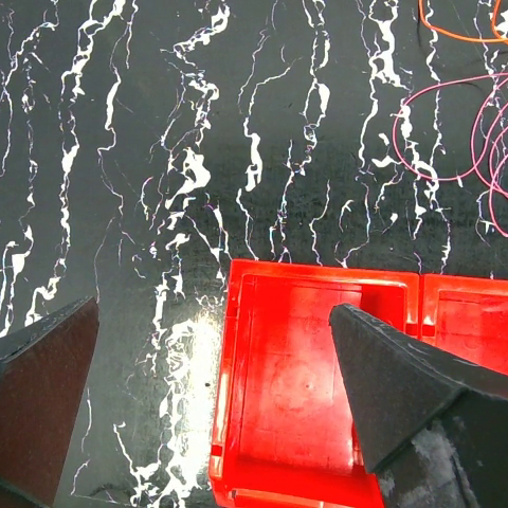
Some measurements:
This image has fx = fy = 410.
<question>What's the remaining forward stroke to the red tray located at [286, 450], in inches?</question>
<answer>0.5in</answer>
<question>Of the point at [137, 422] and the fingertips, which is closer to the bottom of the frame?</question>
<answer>the point at [137, 422]</answer>
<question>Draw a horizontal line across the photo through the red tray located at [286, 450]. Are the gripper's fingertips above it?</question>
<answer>yes</answer>
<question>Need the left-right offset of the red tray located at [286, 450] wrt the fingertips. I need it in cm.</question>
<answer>right 5.4cm</answer>
